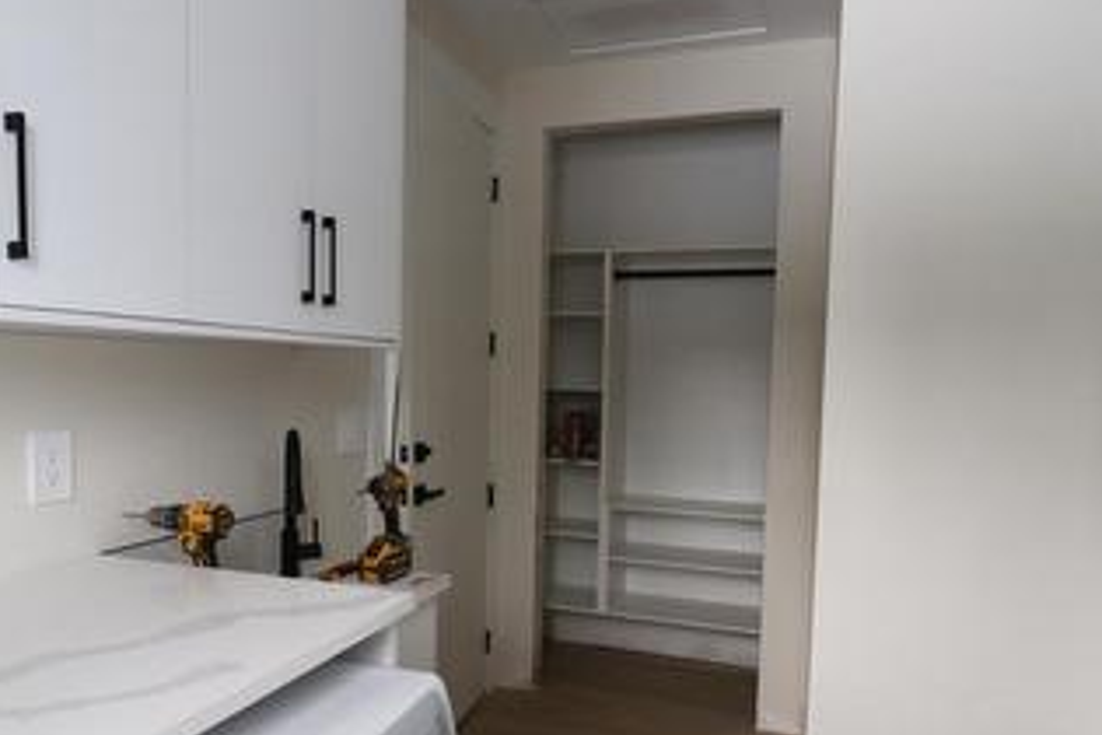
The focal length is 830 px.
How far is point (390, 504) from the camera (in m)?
1.701
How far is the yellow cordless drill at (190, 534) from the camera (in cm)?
148.9
